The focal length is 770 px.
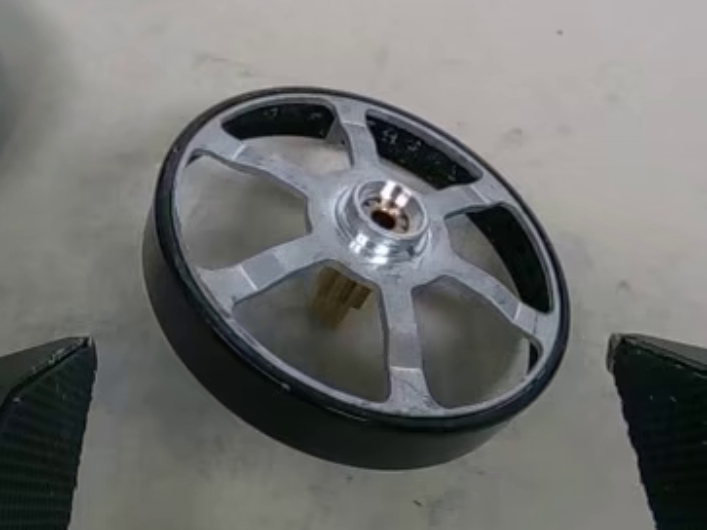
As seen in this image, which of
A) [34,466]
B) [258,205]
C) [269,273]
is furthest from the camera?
[258,205]

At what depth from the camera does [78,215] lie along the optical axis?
0.15 m

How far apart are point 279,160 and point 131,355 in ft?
0.15

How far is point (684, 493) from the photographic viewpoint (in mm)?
90

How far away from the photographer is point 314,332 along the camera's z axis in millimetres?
151

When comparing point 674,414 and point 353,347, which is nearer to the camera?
point 674,414

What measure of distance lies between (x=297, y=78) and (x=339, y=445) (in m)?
0.10

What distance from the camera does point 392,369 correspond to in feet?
0.40

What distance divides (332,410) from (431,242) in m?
0.04

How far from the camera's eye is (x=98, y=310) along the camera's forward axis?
0.14 meters

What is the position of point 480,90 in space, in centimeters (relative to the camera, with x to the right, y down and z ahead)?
(3.1, -4.3, 19.7)

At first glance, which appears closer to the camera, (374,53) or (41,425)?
(41,425)

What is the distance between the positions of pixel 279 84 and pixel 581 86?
77 mm

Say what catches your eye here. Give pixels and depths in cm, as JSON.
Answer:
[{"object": "spoked rotor", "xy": [355, 277], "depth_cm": 13.5}]

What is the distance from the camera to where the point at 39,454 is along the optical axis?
0.08m

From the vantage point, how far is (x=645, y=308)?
170 mm

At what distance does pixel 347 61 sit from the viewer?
0.19 metres

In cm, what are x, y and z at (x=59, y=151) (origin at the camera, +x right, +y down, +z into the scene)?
(-6.4, -2.5, 16.2)
